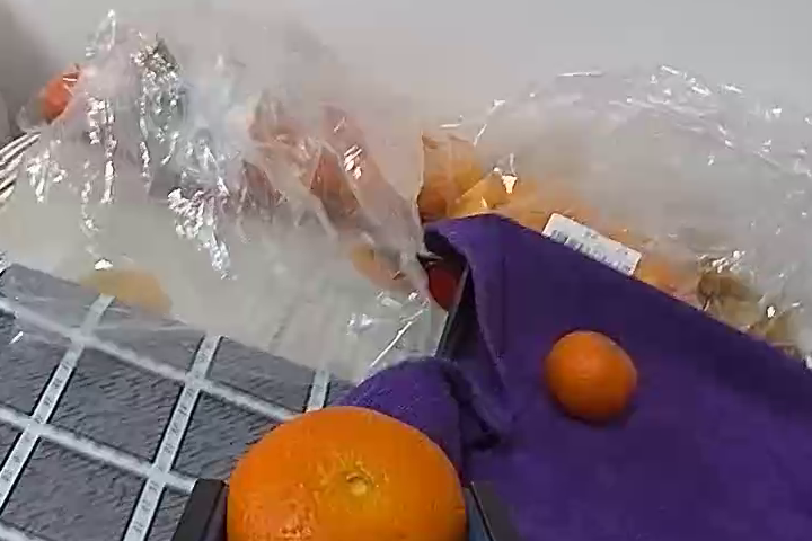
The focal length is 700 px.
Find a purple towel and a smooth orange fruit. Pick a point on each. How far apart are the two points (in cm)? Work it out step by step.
Purple towel: at (723, 514), depth: about 26.1 cm
Smooth orange fruit: at (346, 524), depth: about 9.8 cm
Difference across the image: about 17.2 cm
Depth difference = 26.1 - 9.8 = 16.3 cm
Distance = sqrt(difference across the image^2 + depth difference^2) = sqrt(17.2^2 + 16.3^2) = 23.7 cm
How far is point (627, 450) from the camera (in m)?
0.28
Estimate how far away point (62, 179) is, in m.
0.26
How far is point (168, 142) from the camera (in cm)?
28.7
